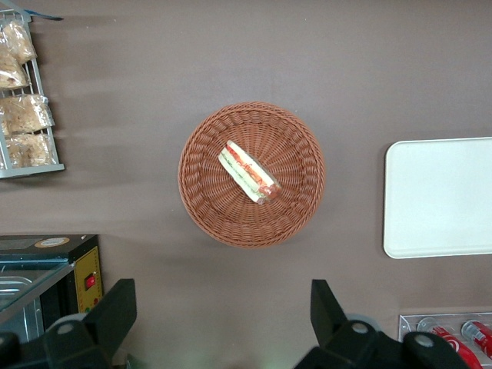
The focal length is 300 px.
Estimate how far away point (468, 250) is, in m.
0.65
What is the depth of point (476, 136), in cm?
61.3
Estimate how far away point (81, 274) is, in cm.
56.7
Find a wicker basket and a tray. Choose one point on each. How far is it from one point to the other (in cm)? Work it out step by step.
Wicker basket: at (201, 201), depth ≈ 59.3 cm
Tray: at (438, 198), depth ≈ 63.3 cm
Offset across the image ≈ 49.9 cm
Depth offset = 63.3 - 59.3 = 4.0 cm
Straight-line distance = √(offset across the image² + depth offset²) = √(49.9² + 4.0²) = 50.1 cm
